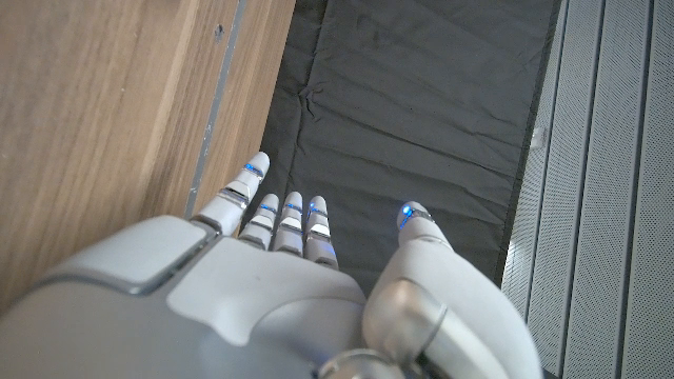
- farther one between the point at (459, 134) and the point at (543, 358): The point at (543, 358).
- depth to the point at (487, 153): 76.9 cm.
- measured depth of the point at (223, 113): 27.8 cm.
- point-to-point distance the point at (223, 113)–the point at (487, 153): 80.7 cm.
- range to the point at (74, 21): 10.1 cm.
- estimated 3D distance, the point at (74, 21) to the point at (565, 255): 176.9 cm.
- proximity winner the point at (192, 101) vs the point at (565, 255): The point at (192, 101).
